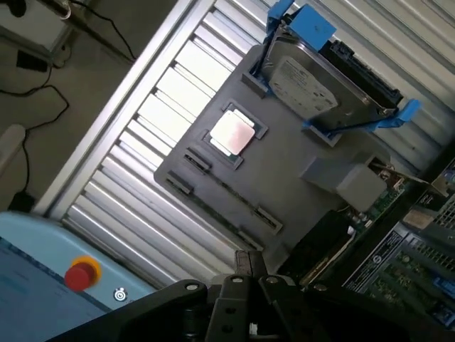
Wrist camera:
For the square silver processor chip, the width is 4.2 cm.
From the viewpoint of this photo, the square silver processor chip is 32.6 cm away.
